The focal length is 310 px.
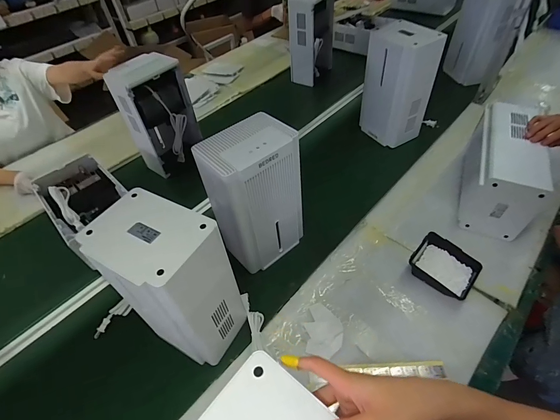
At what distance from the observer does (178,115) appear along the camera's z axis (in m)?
1.00

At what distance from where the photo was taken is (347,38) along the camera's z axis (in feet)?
5.14

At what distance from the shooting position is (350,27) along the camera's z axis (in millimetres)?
1532

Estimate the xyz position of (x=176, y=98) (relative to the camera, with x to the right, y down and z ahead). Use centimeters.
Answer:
(-33.7, -36.4, 100.6)

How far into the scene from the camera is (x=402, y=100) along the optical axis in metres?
0.98

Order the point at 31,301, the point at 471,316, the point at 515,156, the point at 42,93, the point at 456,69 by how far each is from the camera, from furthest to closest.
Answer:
1. the point at 456,69
2. the point at 42,93
3. the point at 31,301
4. the point at 515,156
5. the point at 471,316

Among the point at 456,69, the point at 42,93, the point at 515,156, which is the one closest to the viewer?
the point at 515,156

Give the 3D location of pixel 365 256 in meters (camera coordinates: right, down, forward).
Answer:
(0.223, 0.121, 0.803)

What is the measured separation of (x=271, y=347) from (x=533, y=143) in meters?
0.82

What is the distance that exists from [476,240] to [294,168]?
1.787 feet

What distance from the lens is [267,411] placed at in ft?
1.02

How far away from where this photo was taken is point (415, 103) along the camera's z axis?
1.00m

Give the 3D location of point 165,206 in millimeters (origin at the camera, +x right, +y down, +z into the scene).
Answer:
(-192, -7, 519)

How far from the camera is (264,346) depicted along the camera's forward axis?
2.155 feet

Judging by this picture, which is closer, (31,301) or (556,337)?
(556,337)

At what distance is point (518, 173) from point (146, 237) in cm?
88.5

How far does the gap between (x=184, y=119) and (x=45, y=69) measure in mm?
641

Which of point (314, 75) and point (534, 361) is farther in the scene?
point (314, 75)

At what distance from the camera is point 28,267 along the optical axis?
93.3cm

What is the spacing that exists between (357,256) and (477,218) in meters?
0.33

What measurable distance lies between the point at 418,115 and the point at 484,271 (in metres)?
0.57

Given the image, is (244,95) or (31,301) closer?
(31,301)

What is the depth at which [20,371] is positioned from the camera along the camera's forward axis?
70.1cm
